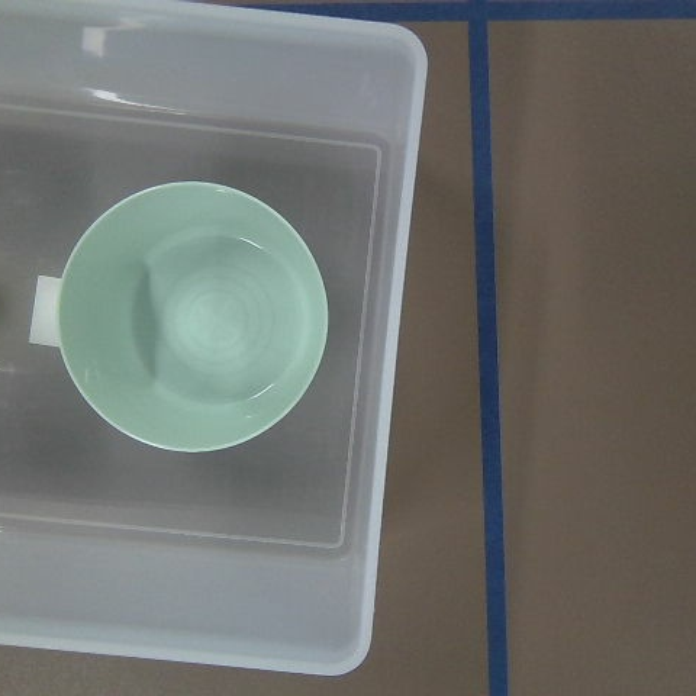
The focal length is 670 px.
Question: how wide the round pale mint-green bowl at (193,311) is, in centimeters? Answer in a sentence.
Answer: The real width of the round pale mint-green bowl at (193,311) is roughly 11.8 cm.

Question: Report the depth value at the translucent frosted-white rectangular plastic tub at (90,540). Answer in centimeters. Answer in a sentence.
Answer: The translucent frosted-white rectangular plastic tub at (90,540) has a depth from the camera of 34.1 cm.

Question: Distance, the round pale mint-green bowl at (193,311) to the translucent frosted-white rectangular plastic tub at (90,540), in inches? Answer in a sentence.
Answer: The 3D distance between the round pale mint-green bowl at (193,311) and the translucent frosted-white rectangular plastic tub at (90,540) comes to 5.0 in.

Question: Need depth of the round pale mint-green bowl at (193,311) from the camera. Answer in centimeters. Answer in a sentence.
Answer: The range from the camera to the round pale mint-green bowl at (193,311) is 34.4 cm.

